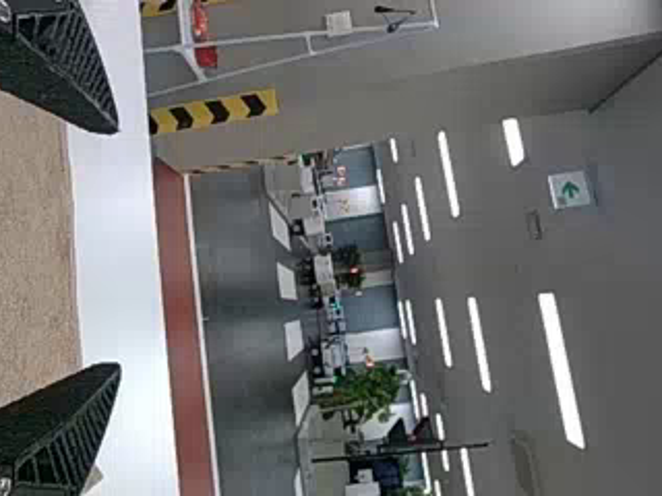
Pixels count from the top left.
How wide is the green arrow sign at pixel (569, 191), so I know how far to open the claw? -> 23.3 cm
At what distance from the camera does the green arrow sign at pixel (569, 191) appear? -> 287.5 cm
